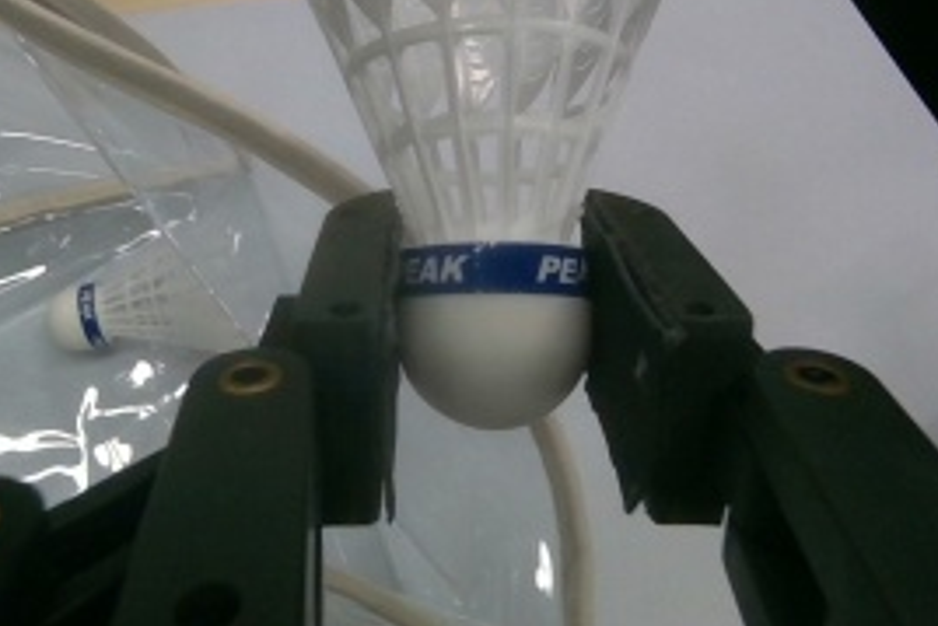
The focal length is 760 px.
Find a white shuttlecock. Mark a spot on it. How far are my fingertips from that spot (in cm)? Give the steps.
Where the fingertips would meet: at (486, 253), depth ~ 11.2 cm
White shuttlecock: at (145, 302), depth ~ 32.7 cm
Forward = object depth - fingertip depth = 32.7 - 11.2 = 21.5 cm
Right of the fingertips ~ -12.7 cm
Down from the fingertips ~ 3.4 cm
Total distance = sqrt(forward**2 + right**2 + down**2) = sqrt(21.5**2 + (-12.7)**2 + 3.4**2) = 25.2 cm
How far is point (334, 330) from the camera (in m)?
0.075
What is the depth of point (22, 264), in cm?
31.9
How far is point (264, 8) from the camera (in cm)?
41.5
